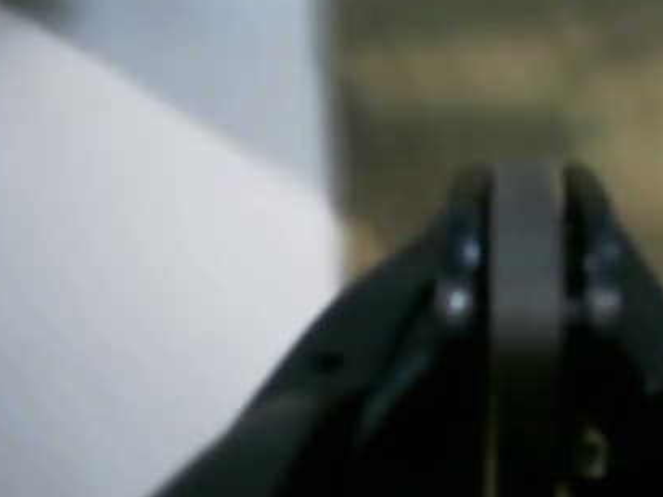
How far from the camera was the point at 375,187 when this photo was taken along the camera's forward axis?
0.166 metres

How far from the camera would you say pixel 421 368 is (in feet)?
0.291

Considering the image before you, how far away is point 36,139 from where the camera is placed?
0.222 m

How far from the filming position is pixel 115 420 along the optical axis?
18.9cm

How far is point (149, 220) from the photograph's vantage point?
19.3 centimetres

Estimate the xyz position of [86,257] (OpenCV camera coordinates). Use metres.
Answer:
(-0.051, 0.002, 0.204)

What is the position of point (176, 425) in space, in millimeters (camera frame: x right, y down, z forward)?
(-28, 34, 178)

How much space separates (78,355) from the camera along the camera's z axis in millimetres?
200

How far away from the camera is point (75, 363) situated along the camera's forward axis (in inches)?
7.87

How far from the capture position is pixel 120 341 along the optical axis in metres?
0.193

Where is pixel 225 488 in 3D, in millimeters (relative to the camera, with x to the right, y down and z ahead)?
(-8, 19, 72)

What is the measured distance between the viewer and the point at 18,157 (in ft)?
0.737
